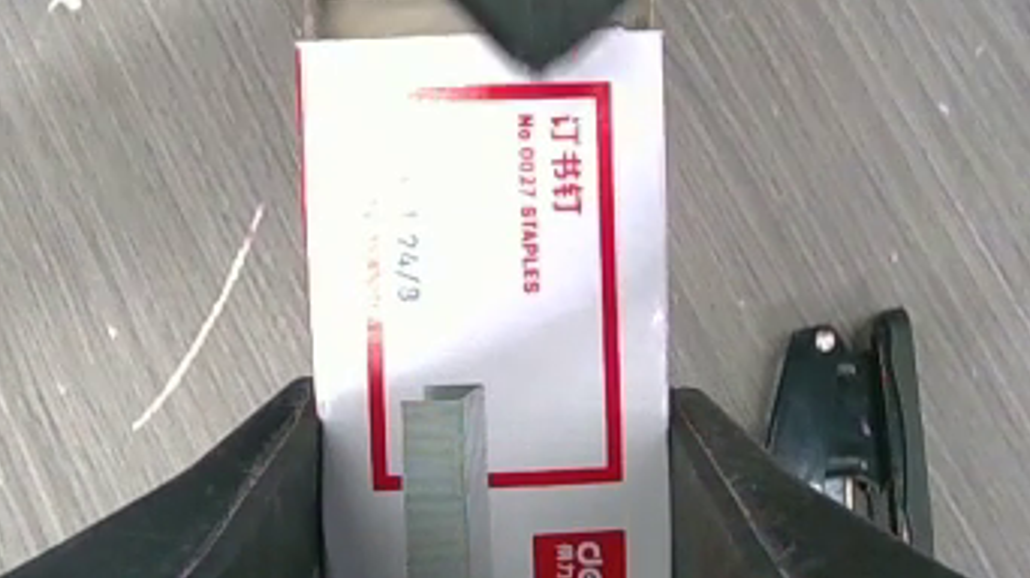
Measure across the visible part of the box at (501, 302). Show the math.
Physical span ≈ 3.8 cm
Edges: (310, 307), (666, 299)
Span in the image = √((666 − 310)² + (307 − 299)²) = 356 px
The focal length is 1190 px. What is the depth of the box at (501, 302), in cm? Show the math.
Depth = focal length × physical span ÷ span in the image = 1190 × 3.8 ÷ 356 = 12.7 cm
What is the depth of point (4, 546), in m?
0.358
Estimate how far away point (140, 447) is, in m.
0.364
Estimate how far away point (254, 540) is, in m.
0.100
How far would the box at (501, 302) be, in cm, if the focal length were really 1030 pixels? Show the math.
Depth = focal length × physical span ÷ span in the image = 1030 × 3.8 ÷ 356 = 11.0 cm
